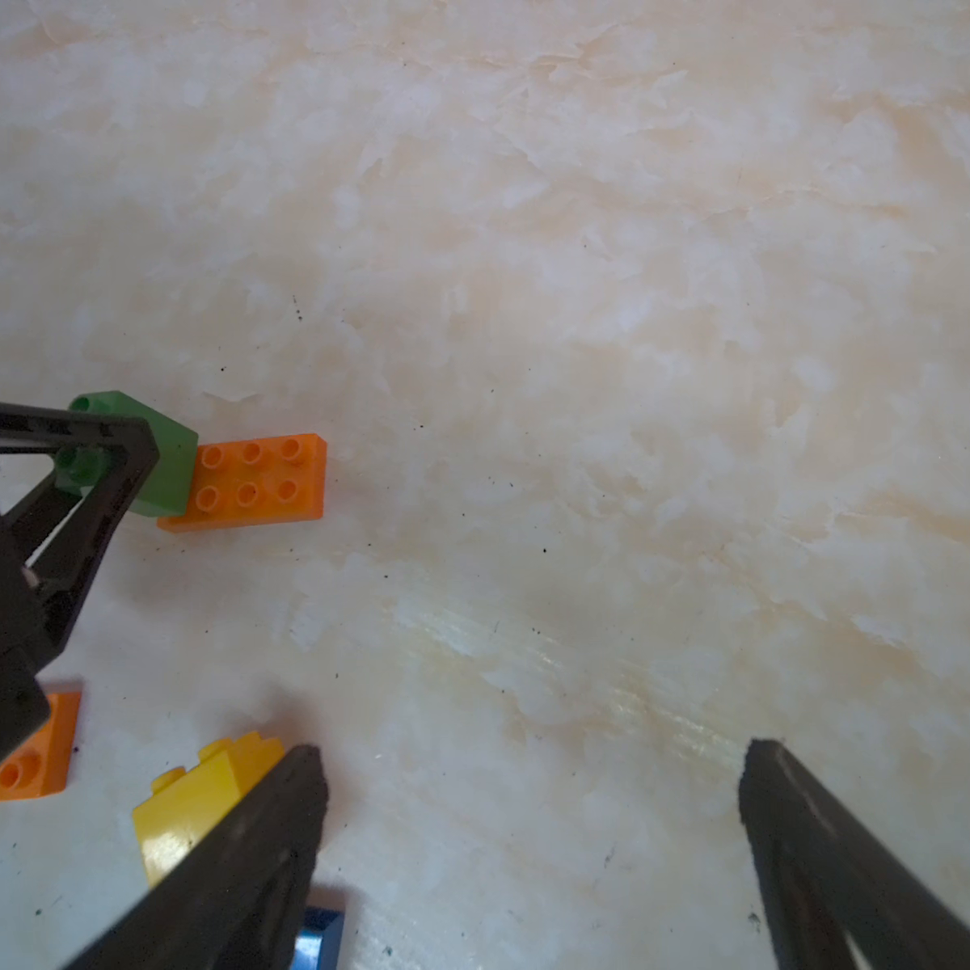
**A gripper sweeps horizontally across the image from the left edge to the right edge. Which does it pass first, the green lego brick at column 80, row 462 or the orange brick at column 258, row 479? Format: JSON**
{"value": "the green lego brick"}

**From this camera angle, which side of the orange brick at column 258, row 479 should you search to find the green lego brick at column 80, row 462: left or right? Format: JSON**
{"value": "left"}

